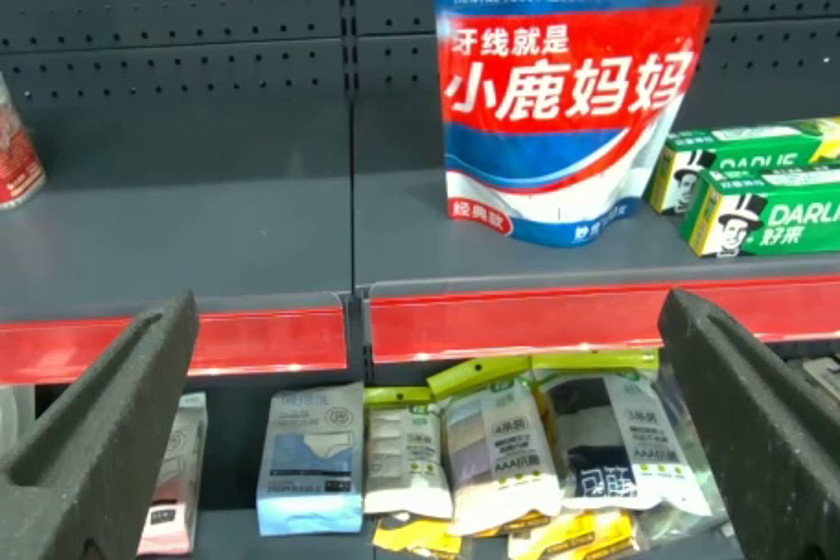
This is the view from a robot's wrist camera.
Need the wipes pack @ (x=310, y=472)'s length. Answer in centimetres.
Answer: 18.0
Is the wipes pack @ (x=310, y=472)'s width under 9 centimeters?
Answer: No
Measure the wipes pack @ (x=310, y=472) to the blue-red pouch @ (x=562, y=70), straight line. Answer in centimetres.
Answer: 52.3
